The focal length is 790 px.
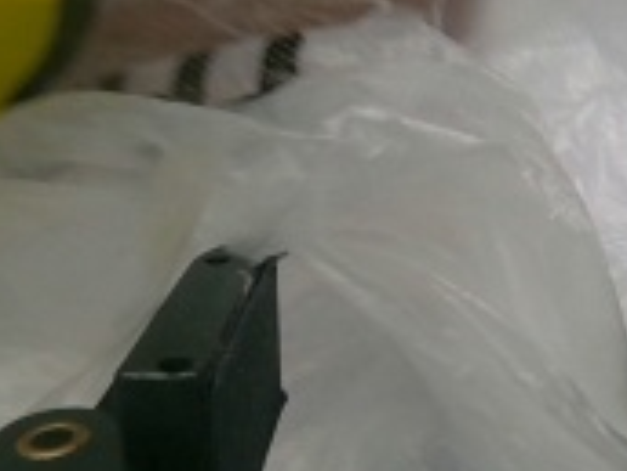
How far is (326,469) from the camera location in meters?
0.146

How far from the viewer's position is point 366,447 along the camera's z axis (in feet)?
0.481

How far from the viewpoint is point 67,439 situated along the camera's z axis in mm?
68

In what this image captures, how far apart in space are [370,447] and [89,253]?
6.4cm

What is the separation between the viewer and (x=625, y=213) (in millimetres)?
172

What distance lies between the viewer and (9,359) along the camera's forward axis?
0.504 ft

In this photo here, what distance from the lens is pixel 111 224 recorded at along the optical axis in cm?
15.3

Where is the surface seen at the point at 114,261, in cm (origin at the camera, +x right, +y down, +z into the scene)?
(-3.7, 0.5, 15.2)

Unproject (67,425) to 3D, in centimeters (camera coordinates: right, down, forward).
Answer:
(-2.1, 1.6, 7.0)

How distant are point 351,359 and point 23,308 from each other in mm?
63

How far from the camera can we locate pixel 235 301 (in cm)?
8.6

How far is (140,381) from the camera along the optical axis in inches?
2.80

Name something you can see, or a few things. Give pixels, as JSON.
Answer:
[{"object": "bag", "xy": [468, 348]}]
